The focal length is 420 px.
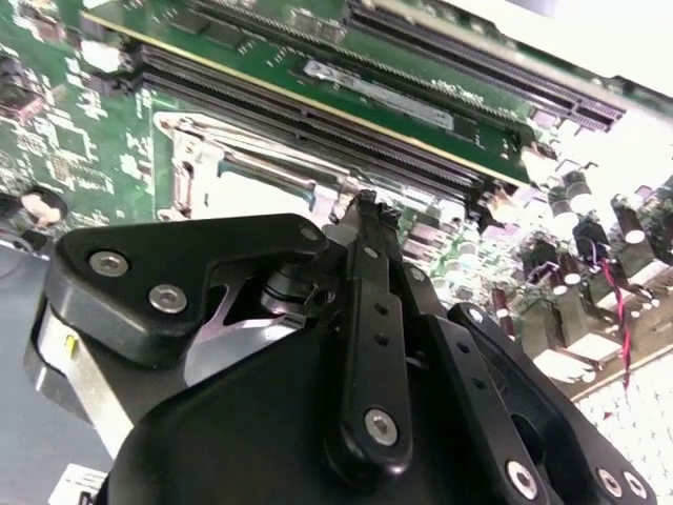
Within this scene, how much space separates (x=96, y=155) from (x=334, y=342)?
0.164 m

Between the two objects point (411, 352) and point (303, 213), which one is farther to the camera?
point (303, 213)

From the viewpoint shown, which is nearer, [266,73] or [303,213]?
[266,73]

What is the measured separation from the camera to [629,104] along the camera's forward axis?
2.55 inches

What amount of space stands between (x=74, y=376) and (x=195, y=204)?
0.128m

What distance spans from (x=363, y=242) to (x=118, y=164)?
13.4cm

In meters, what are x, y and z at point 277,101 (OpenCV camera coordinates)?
(-0.021, -0.053, 0.150)

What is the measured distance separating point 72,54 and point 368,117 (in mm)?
121

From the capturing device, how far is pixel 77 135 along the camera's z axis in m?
0.184

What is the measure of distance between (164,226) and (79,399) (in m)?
0.036

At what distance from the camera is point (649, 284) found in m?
0.160

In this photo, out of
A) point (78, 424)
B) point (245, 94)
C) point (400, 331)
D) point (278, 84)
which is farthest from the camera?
point (78, 424)

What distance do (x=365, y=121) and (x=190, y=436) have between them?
0.297 feet

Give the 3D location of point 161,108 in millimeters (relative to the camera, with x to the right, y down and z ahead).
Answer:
(-69, -57, 166)

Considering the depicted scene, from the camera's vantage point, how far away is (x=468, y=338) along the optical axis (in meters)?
0.097

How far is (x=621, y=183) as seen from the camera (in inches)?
5.88

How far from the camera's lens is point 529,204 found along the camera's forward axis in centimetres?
16.3

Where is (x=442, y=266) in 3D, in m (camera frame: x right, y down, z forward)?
(0.051, 0.008, 0.197)

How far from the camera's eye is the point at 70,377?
0.239ft

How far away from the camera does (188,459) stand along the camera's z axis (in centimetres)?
5.3

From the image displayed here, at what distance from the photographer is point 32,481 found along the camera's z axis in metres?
0.179

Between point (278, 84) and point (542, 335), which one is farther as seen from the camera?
point (542, 335)

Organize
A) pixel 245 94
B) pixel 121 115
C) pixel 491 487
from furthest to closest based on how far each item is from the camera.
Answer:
pixel 121 115, pixel 245 94, pixel 491 487
